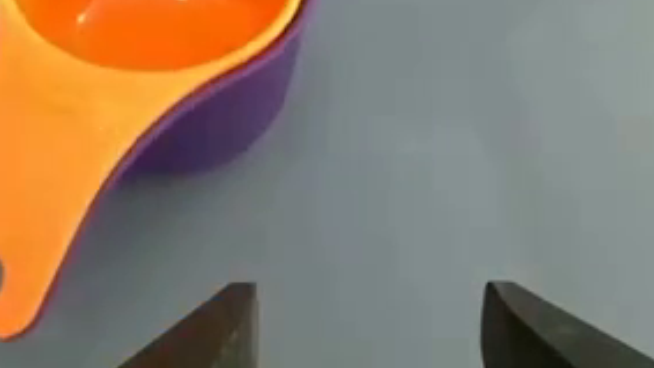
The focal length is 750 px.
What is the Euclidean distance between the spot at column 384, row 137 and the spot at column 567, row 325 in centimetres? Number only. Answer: 16.4
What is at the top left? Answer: It is an orange measuring cup nested in a purple one.
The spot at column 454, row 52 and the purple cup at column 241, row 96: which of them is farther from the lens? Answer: spot at column 454, row 52
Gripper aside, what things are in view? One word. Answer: Cups
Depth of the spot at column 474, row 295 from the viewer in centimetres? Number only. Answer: 22.8
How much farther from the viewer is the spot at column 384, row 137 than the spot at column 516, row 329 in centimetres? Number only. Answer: 15.7
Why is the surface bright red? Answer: It isn't red; it's grey.
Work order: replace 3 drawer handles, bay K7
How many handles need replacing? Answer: 3 drawer handles
